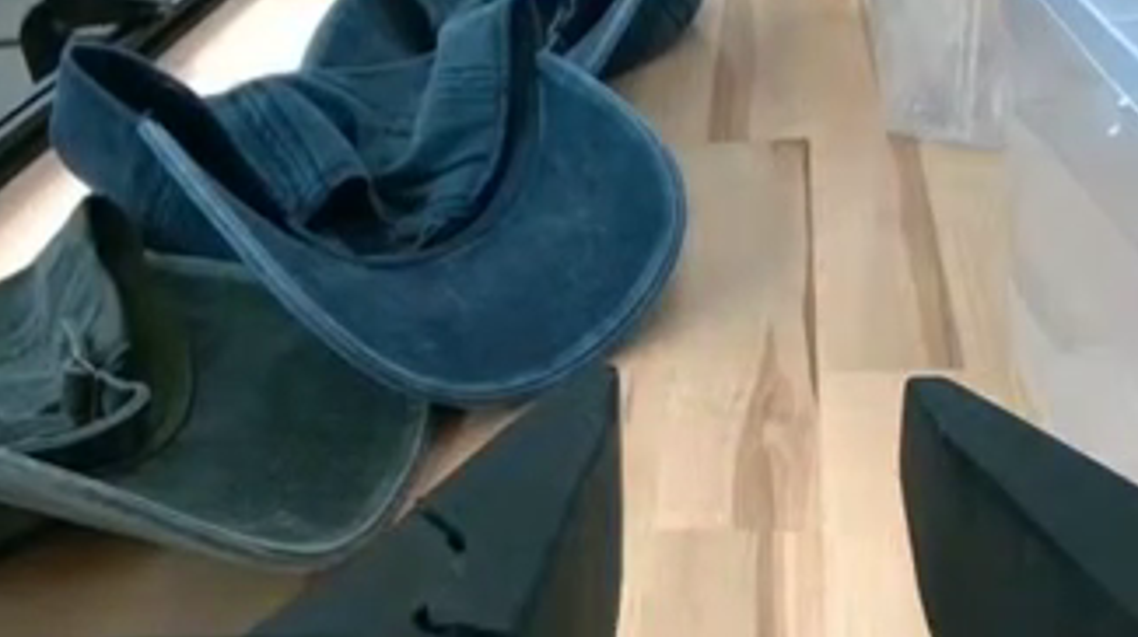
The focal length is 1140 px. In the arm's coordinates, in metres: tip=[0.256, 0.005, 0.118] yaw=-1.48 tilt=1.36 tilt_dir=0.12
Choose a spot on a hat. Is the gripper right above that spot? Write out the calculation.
Hat: pixel (113, 400)
Spot straight below the gripper: below the image
Error right in the image ≈ -0.116 m
Error up in the image ≈ 0.072 m
Image right, in the arm's axes = (cos(yaw), sin(yaw)) = (cos(-1.48), sin(-1.48)) = (0.091, -0.996)
Image up, in the arm's axes = (-sin(yaw), cos(yaw)) = (0.996, 0.091)
Move = error right × image right + error up × image up = -0.116 × (0.091, -0.996) + 0.072 × (0.996, 0.091) = (0.061, 0.122) m
Goal = tip + move = (0.256, 0.005) + (0.061, 0.122) = (0.317, 0.127) m
Length of the move = √(0.061² + 0.122²) = 0.136 m
Lined up (within 0.02 m)? 0.136 ≥ 0.02, so no
